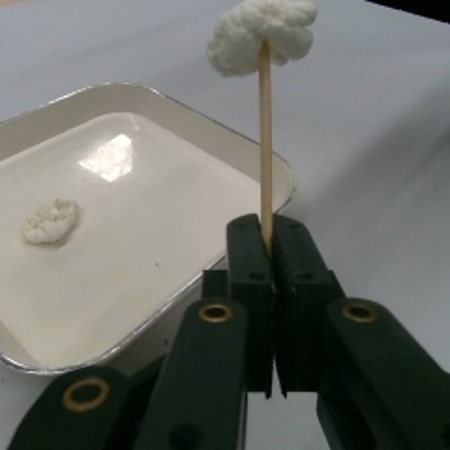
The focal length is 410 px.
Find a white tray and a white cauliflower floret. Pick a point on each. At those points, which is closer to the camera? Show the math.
White tray: at (113, 149), depth ≈ 23.4 cm
White cauliflower floret: at (49, 224), depth ≈ 18.1 cm
Comparison: 18.1 < 23.4
Closer to the camera: white cauliflower floret
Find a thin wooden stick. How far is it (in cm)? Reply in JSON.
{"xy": [261, 60], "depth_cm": 10.4}
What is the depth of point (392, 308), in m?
0.17
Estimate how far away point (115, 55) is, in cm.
32.6
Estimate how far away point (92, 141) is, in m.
0.24
